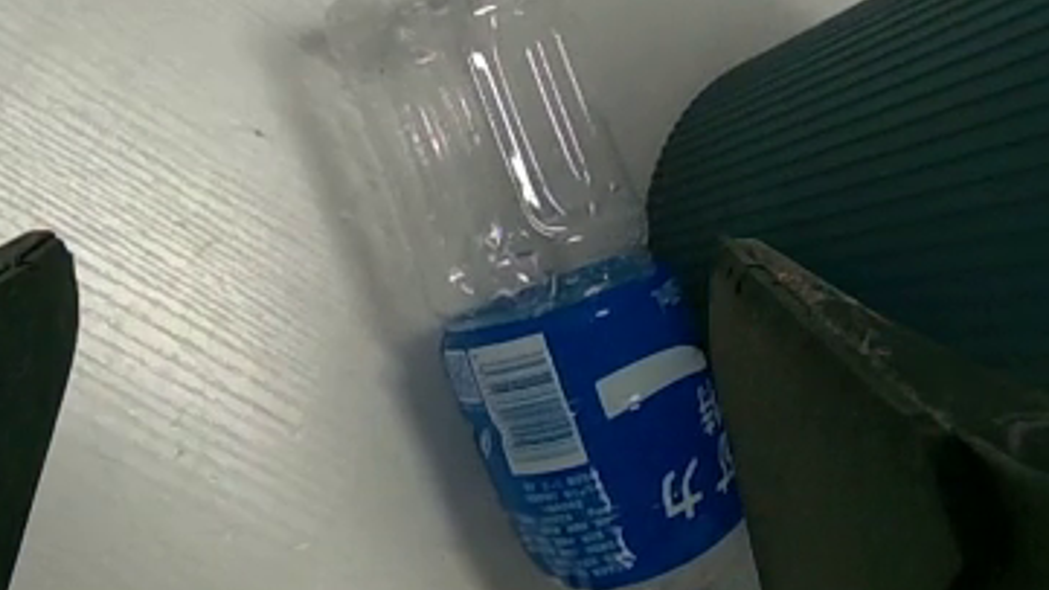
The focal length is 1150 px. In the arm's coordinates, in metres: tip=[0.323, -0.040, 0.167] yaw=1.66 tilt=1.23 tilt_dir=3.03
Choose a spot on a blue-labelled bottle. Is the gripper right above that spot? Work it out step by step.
Blue-labelled bottle: at (576, 367)
Spot straight below the gripper: (103, 359)
Gap right in the image ≈ 0.097 m
Gap up in the image ≈ -0.002 m
Image right, in the arm's axes = (cos(yaw), sin(yaw)) = (cos(1.66), sin(1.66)) = (-0.089, 0.996)
Image up, in the arm's axes = (-sin(yaw), cos(yaw)) = (-0.996, -0.089)
Move = gap right × image right + gap up × image up = 0.097 × (-0.089, 0.996) + (-0.002) × (-0.996, -0.089) = (-0.007, 0.097) m
Goal = tip + move = (0.323, -0.040) + (-0.007, 0.097) = (0.316, 0.057) m
Distance to move = √((-0.007)² + 0.097²) = 0.097 m
Lined up (within 0.02 m)? 0.097 ≥ 0.02, so no
